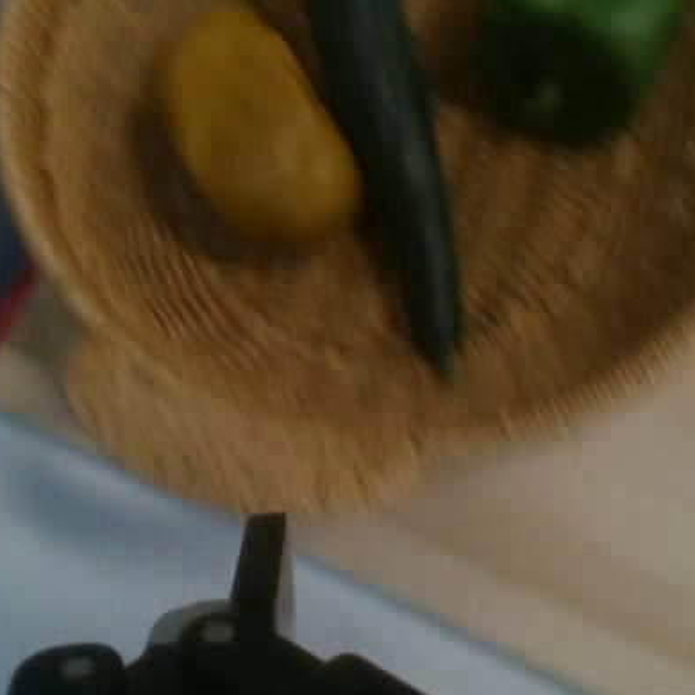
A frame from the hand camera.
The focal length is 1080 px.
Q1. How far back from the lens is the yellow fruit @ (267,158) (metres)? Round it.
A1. It's roughly 0.37 m from the lens.

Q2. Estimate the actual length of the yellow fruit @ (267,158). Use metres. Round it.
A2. around 0.09 m

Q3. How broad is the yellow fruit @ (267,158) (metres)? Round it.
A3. I'd say 0.05 m.

